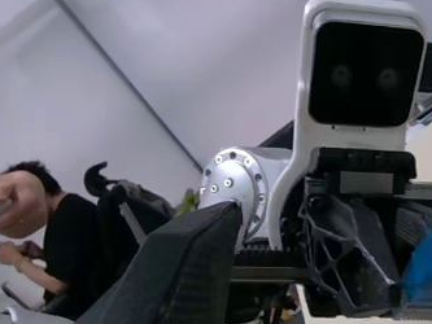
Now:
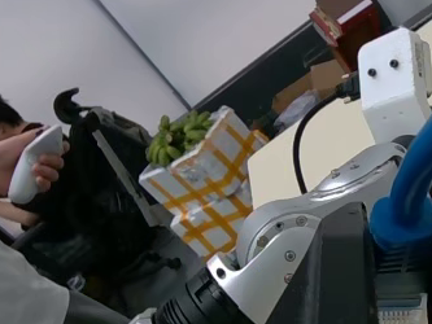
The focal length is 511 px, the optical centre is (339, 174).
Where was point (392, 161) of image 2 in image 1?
out of view
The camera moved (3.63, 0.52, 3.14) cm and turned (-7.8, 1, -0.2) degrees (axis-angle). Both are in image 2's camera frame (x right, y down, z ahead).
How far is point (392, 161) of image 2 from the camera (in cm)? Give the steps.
Same point in image 1: out of view, so can't triangulate
Depth by eye ≈ 28.0 cm
